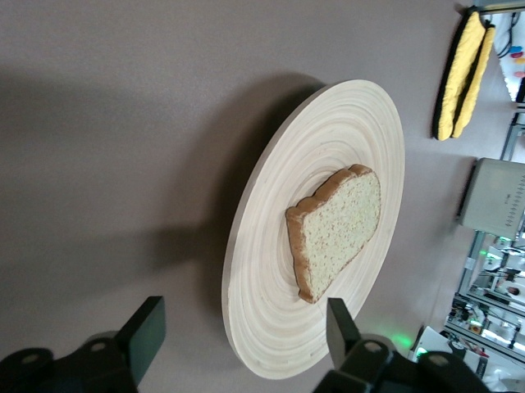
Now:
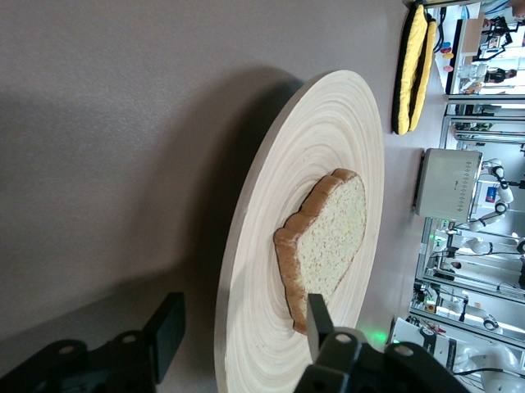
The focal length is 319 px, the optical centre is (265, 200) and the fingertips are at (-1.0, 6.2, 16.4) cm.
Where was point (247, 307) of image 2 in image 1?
[255, 263]
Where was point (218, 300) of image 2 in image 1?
[228, 246]
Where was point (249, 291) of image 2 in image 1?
[258, 251]
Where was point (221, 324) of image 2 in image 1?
[228, 263]
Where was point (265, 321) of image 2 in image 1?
[271, 280]
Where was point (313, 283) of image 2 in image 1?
[318, 258]
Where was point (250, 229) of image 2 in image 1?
[261, 200]
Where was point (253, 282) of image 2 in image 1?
[263, 244]
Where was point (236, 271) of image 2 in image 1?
[244, 227]
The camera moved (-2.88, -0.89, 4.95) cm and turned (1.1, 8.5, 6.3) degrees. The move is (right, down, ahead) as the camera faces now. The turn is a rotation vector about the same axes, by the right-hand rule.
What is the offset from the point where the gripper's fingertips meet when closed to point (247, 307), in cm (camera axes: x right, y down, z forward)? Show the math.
Same point in image 1: (255, 263)
Lens distortion: small
With the camera's turn undone = (255, 263) rotated by (-1.1, -8.5, -6.3) degrees = (215, 274)
Parallax in y = 274 - 307 = -33 px
Pixels from centre = 274 - 200 = 74 px
Depth = (focal length × move down - pixels from centre × move ahead) / parallax = (319 × (-0.89) - 74 × 4.95) / (-33) = (-283.91 - 366.3) / (-33) = -650.21 / (-33) = 19.7 cm
Right of the camera = (x - centre x) × depth / focal length = (247 - 265) × 19.7 / 319 = -1.1 cm
Down from the camera = (y - centre y) × depth / focal length = (307 - 200) × 19.7 / 319 = 6.6 cm
Offset = (right, down, depth) - fingertips = (-1.1, 6.6, 19.7) - (-1.0, 6.2, 16.4) = (-0.1, 0.4, 3.3) cm
Would the fingertips close on that exact spot? no
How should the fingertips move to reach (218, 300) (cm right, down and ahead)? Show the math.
Same point in image 1: (228, 246)
Lens distortion: small
With the camera's turn undone = (228, 246) rotated by (-1.1, -8.5, -6.3) degrees = (185, 260)
Parallax in y = 260 - 300 = -40 px
Pixels from centre = 260 - 200 = 60 px
Depth = (focal length × move down - pixels from centre × move ahead) / parallax = (319 × (-0.89) - 60 × 4.95) / (-40) = (-283.91 - 297) / (-40) = -580.91 / (-40) = 14.5 cm
Right of the camera = (x - centre x) × depth / focal length = (218 - 265) × 14.5 / 319 = -2.1 cm
Down from the camera = (y - centre y) × depth / focal length = (300 - 200) × 14.5 / 319 = 4.5 cm
Offset = (right, down, depth) - fingertips = (-2.1, 4.5, 14.5) - (-1.0, 6.2, 16.4) = (-1.1, -1.7, -1.9) cm
Would the fingertips close on that exact spot? maybe
